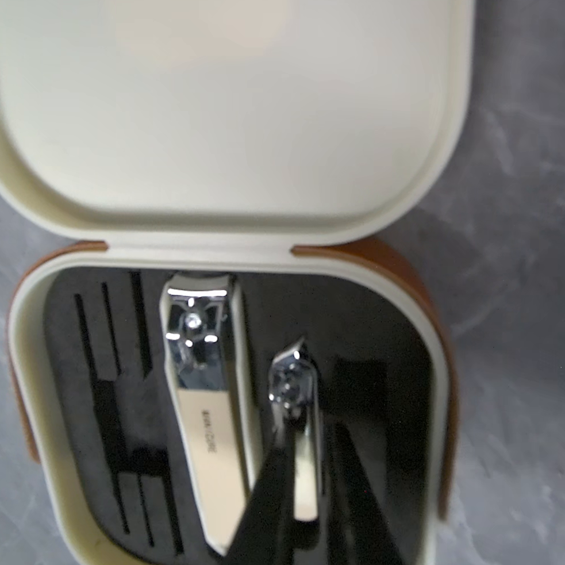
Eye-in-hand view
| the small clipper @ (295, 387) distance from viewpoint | 9 cm |
